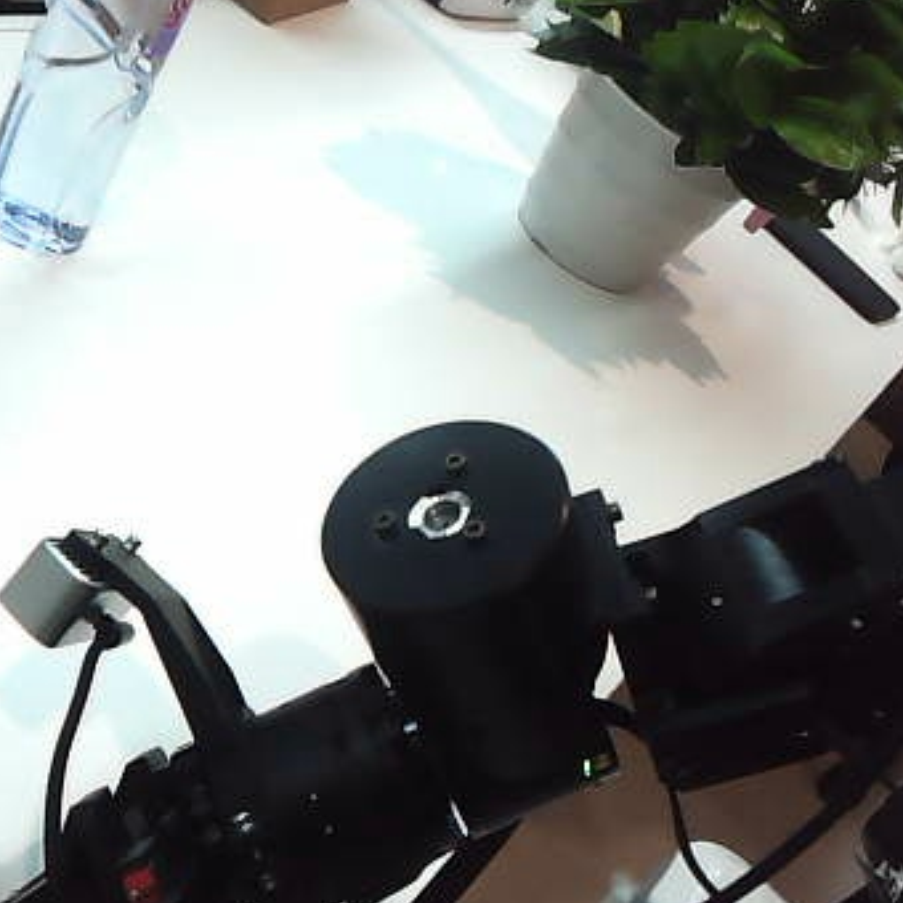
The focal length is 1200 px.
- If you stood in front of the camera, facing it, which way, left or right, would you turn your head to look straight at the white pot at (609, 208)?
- Left
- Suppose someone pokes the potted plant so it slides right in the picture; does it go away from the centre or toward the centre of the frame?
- Away from the centre
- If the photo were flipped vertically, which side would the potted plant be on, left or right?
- Right
